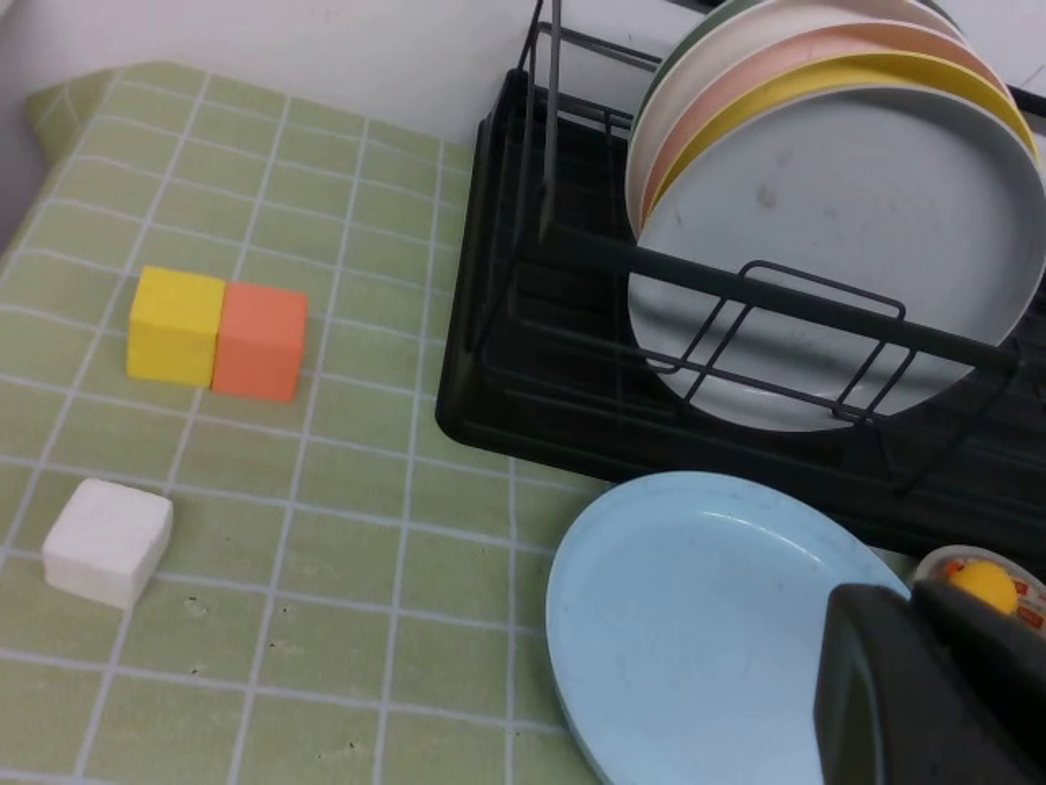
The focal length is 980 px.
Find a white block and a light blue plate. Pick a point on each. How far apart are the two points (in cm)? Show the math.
White block: at (108, 540), depth ≈ 37.1 cm
Light blue plate: at (703, 622), depth ≈ 45.4 cm
Gap in the image plane ≈ 24.3 cm
Depth gap = 45.4 − 37.1 = 8.3 cm
Straight-line distance = √(gap in the image plane² + depth gap²) = √(24.3² + 8.3²) = 25.7 cm
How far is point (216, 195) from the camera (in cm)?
57.7
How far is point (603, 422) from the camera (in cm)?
49.6
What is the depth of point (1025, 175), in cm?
43.5
